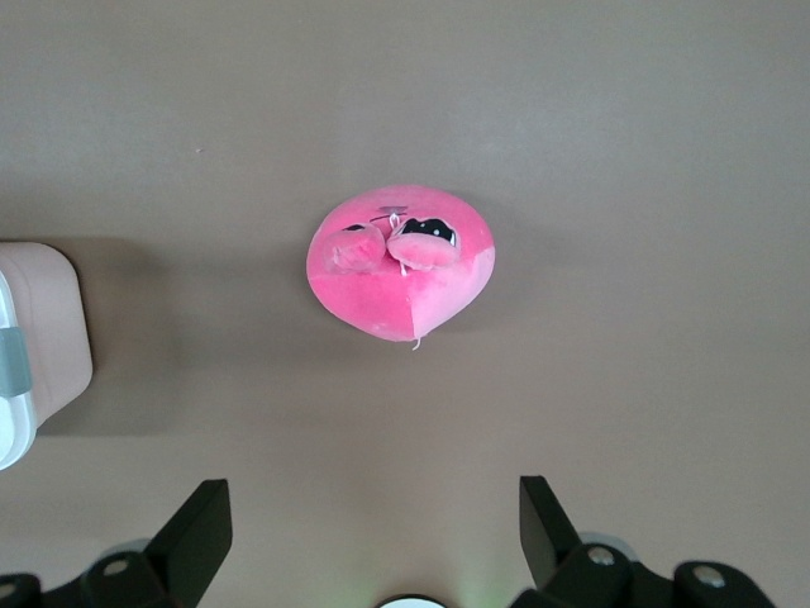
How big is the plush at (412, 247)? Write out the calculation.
Real size ≈ 17.2 cm
Endpoints: (328, 309), (471, 206)
Apparent size = √((471 − 328)² + (309 − 206)²) = 176 px
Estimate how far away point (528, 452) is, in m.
0.615
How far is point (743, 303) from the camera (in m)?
0.557
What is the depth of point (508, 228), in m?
0.547
